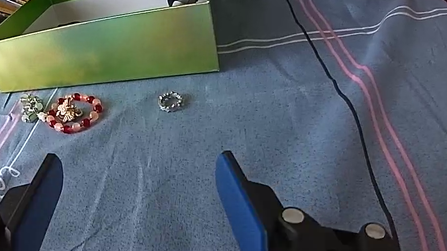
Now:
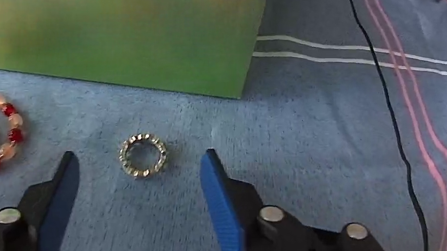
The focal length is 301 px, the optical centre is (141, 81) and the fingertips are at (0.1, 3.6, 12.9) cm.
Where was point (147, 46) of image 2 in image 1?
[162, 48]
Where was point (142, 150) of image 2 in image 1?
[169, 99]
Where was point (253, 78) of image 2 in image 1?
[226, 62]
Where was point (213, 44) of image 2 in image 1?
[194, 40]
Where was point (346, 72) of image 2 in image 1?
[287, 48]
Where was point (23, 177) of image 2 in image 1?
[105, 124]
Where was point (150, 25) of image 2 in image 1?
[161, 36]
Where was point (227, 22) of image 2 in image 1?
[197, 27]
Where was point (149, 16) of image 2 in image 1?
[160, 32]
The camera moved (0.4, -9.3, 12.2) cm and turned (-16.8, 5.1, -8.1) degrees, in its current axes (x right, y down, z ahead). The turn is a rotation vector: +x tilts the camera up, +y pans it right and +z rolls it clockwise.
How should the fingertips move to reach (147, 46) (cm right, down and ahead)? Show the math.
Same point in image 1: (162, 48)
Lens distortion: small
Without the rotation = (162, 48) rotated by (16.8, -5.1, 8.1) degrees = (147, -45)
Disparity in y = -45 - 46 = -91 px
Pixels from centre = -45 - 81 = -126 px
Depth = (focal length * move down - pixels from centre * move ahead) / disparity = (301 * (-9.3) - (-126) * 12.2) / (-91) = (-2799.3 - (-1537.2)) / (-91) = -1262.1 / (-91) = 13.9 cm
Right of the camera = (x - centre x) * depth / focal length = (147 - 141) * 13.9 / 301 = 0.3 cm
Down from the camera = (y - centre y) * depth / focal length = (46 - 81) * 13.9 / 301 = -1.6 cm
From the fingertips = (right, down, depth) - fingertips = (0.3, -1.6, 13.9) - (0.1, 3.6, 12.9) = (0.2, -5.2, 1.0) cm
If I closed now, would that point be between the fingertips? no
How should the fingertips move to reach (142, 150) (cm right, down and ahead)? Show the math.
Same point in image 1: (169, 99)
Lens distortion: small
Without the rotation = (169, 99) rotated by (16.8, -5.1, 8.1) degrees = (146, 12)
Disparity in y = 12 - 150 = -138 px
Pixels from centre = 12 - 81 = -69 px
Depth = (focal length * move down - pixels from centre * move ahead) / disparity = (301 * (-9.3) - (-69) * 12.2) / (-138) = (-2799.3 - (-841.8)) / (-138) = -1957.5 / (-138) = 14.2 cm
Right of the camera = (x - centre x) * depth / focal length = (142 - 141) * 14.2 / 301 = 0.0 cm
Down from the camera = (y - centre y) * depth / focal length = (150 - 81) * 14.2 / 301 = 3.3 cm
From the fingertips = (right, down, depth) - fingertips = (0.0, 3.3, 14.2) - (0.1, 3.6, 12.9) = (-0.1, -0.3, 1.3) cm
If I closed now, would that point be between the fingertips? maybe
